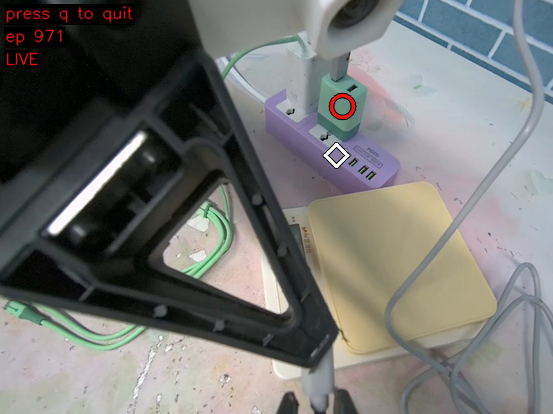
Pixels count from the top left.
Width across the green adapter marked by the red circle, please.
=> 46mm
